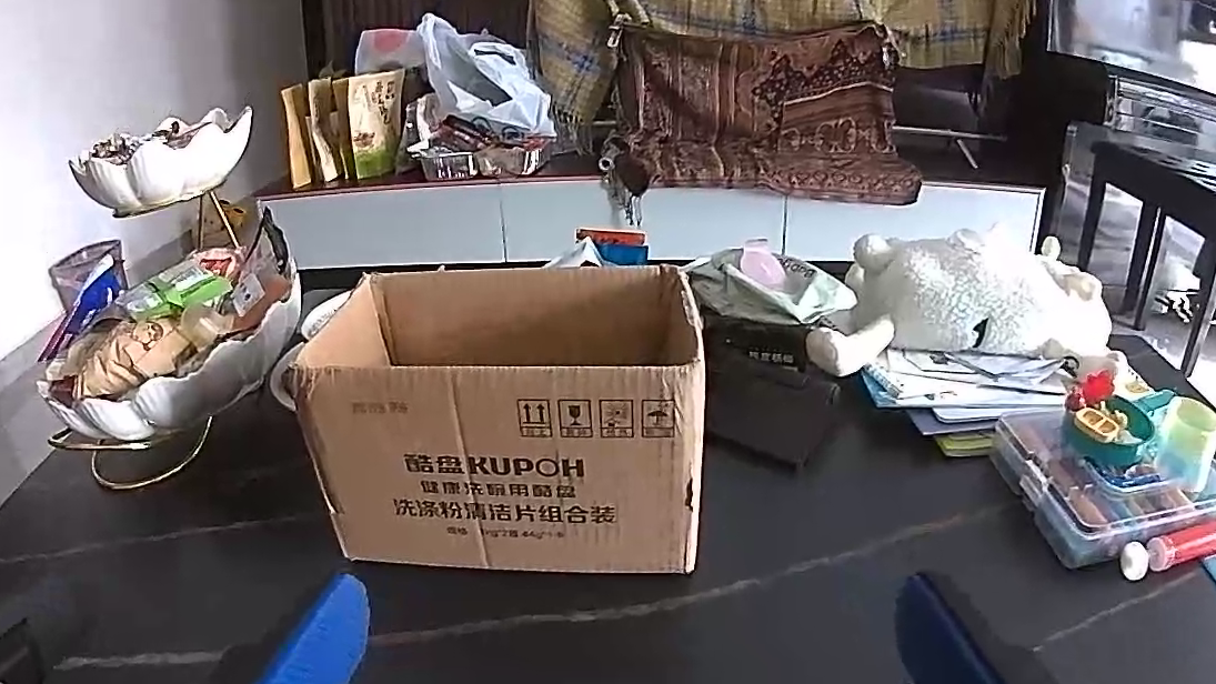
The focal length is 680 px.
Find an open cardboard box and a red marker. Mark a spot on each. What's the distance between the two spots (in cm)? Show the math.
Open cardboard box: at (515, 456), depth ≈ 37.3 cm
Red marker: at (1186, 544), depth ≈ 36.8 cm
Gap in the image plane ≈ 47.9 cm
Depth gap = 37.3 − 36.8 = 0.5 cm
Distance = √(gap in the image plane² + depth gap²) = √(47.9² + 0.5²) = 47.9 cm
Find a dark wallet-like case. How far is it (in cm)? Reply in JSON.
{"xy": [770, 405], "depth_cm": 54.4}
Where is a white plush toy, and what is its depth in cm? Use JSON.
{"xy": [968, 303], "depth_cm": 56.0}
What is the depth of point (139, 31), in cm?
202.5
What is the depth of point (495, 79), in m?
1.455
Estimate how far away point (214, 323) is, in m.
0.502
